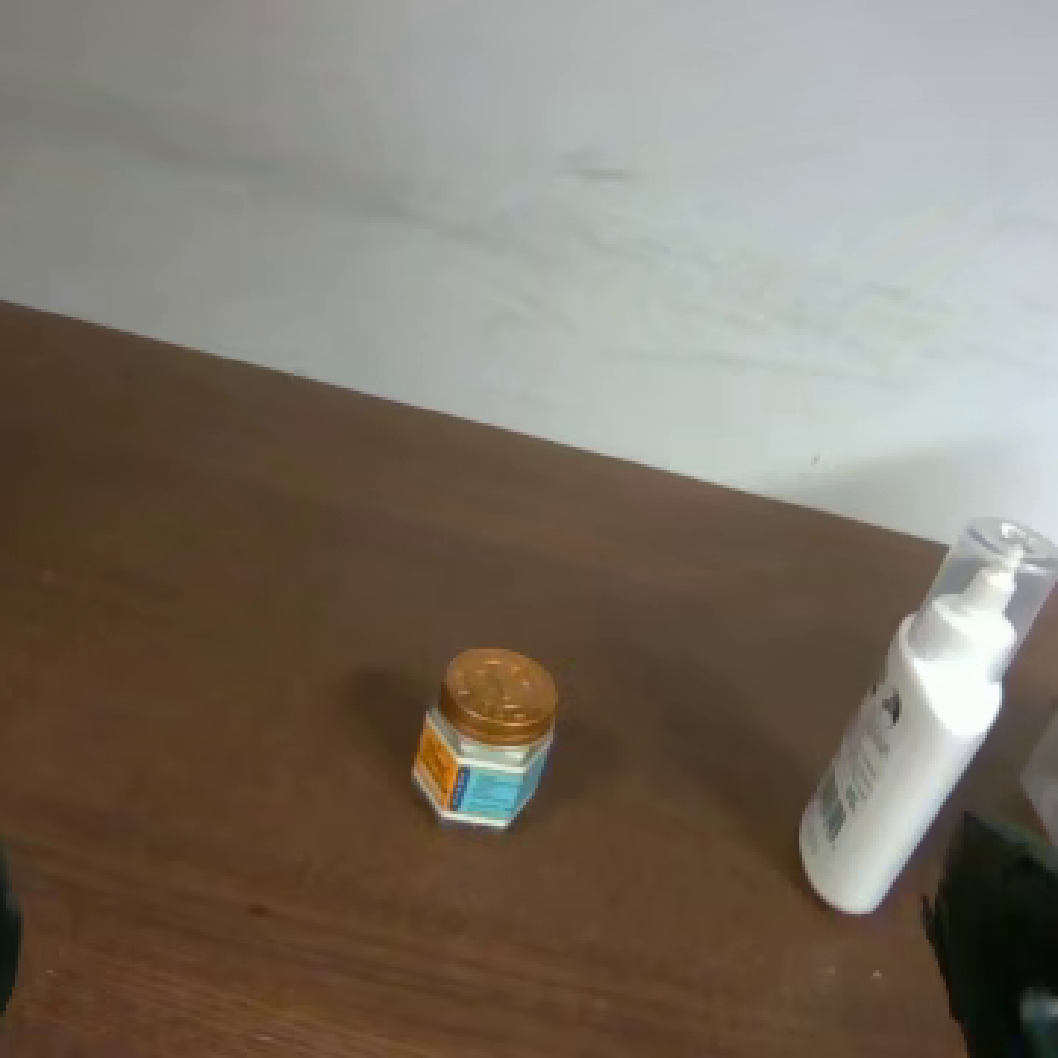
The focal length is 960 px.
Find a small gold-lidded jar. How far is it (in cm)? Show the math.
Position in the image: (486, 739)
Opposite edges: (458, 821), (514, 654)
Span in the image = √((514 − 458)² + (821 − 654)²) = 176 px
True span ≈ 6.0 cm
Depth = focal length × true span / span in the image = 960 × 6.0 / 176 = 32.7 cm
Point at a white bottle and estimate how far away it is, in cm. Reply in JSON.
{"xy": [930, 709], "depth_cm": 29.0}
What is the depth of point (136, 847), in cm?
29.6
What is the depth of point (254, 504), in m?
0.492
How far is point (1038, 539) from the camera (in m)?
0.287
